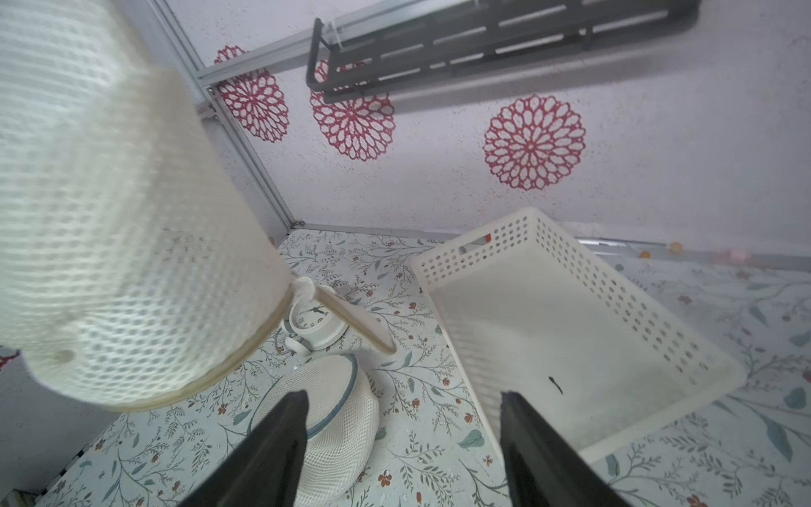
> What left-right shift would put the TCP in line with the white perforated basket at <659, 333>?
Right 12.4 in
> What is the forward (approach-axis) distance from the jaw tips to the white perforated basket at <659, 333>?
8.2 in
